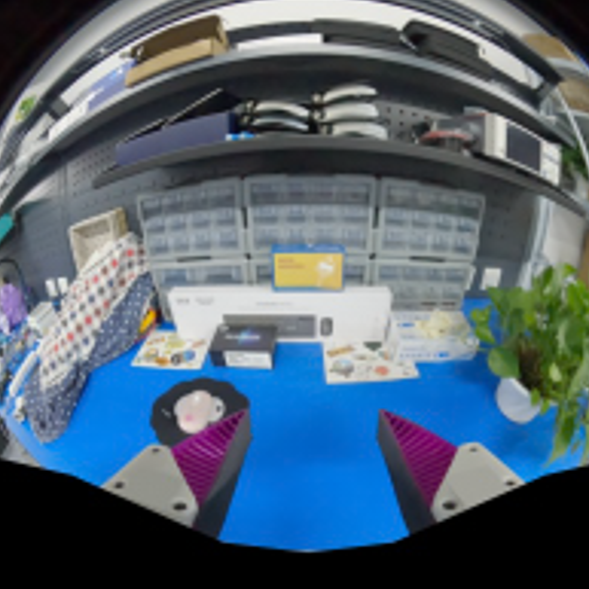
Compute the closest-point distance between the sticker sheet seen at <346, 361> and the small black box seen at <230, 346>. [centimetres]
11

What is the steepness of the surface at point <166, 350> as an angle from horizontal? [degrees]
1

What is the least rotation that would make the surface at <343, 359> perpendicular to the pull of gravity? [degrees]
0

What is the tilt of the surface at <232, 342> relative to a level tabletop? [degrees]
4

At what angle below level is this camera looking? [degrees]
29

